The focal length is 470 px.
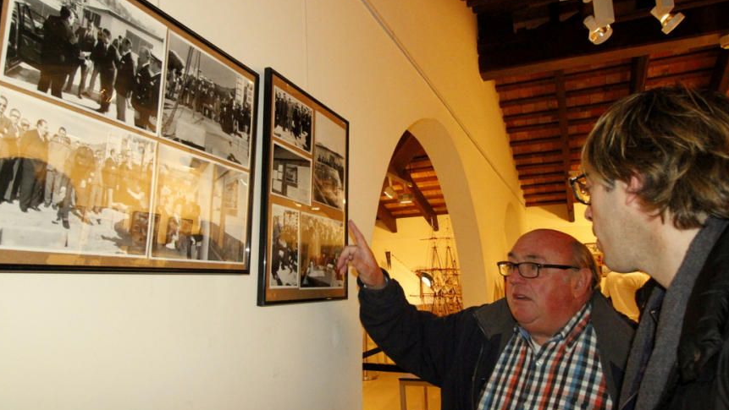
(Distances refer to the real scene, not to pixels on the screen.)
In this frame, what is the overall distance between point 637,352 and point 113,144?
132 centimetres

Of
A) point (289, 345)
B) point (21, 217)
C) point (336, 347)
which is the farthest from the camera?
point (336, 347)

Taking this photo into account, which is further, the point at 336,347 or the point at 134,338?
the point at 336,347

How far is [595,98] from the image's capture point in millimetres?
7196

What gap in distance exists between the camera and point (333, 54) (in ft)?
7.14

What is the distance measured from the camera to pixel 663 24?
4201 mm

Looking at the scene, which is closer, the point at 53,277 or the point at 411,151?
the point at 53,277

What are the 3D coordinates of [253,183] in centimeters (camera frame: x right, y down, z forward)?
(-35, -7, 149)

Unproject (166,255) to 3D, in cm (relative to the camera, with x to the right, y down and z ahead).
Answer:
(-48, 12, 115)

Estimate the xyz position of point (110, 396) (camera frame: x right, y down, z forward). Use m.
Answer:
(-0.55, 0.42, 1.04)

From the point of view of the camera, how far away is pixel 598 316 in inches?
69.6

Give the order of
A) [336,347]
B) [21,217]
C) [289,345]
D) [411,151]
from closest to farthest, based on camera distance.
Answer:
[21,217], [289,345], [336,347], [411,151]

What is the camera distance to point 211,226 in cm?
130

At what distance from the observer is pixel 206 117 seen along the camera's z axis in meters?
1.31

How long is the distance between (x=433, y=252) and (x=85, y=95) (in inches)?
454

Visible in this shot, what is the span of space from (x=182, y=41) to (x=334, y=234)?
0.95 m

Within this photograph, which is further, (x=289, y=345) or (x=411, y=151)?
(x=411, y=151)

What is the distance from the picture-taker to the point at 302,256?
5.65 ft

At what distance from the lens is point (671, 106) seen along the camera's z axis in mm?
924

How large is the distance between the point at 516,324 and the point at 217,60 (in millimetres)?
1508

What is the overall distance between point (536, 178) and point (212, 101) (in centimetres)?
898

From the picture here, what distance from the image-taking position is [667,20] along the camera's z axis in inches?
164

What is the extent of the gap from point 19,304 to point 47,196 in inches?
8.0
